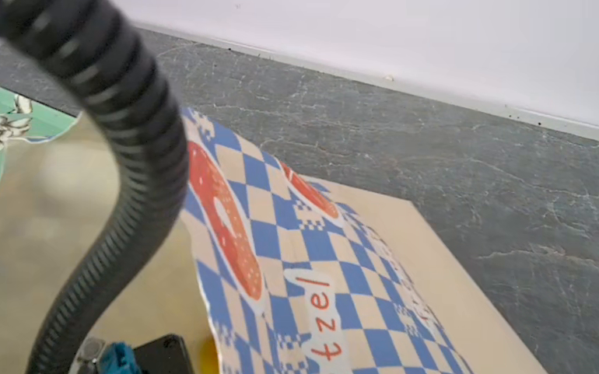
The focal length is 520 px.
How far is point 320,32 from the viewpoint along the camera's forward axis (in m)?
0.678

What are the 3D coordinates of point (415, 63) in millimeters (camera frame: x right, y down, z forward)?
(135, -142, 652)

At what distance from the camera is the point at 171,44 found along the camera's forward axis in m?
0.732

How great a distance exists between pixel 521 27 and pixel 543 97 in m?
0.084

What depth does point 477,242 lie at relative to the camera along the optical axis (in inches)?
19.66

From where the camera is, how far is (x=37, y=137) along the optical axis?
60.8 cm

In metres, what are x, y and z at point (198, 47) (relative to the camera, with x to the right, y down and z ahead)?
(-0.144, -0.185, 0.720)

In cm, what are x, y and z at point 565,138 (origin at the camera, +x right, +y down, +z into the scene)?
(26.9, -4.9, 57.8)

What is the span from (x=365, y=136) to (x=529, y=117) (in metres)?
0.181

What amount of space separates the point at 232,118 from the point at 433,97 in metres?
0.237

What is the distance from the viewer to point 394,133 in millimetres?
591

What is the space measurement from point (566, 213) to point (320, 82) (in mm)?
294

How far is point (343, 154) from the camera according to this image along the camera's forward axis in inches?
22.66

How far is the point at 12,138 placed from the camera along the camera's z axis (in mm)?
608

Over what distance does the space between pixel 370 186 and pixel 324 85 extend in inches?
6.37

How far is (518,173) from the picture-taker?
0.548 meters

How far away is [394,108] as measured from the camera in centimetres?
61.9
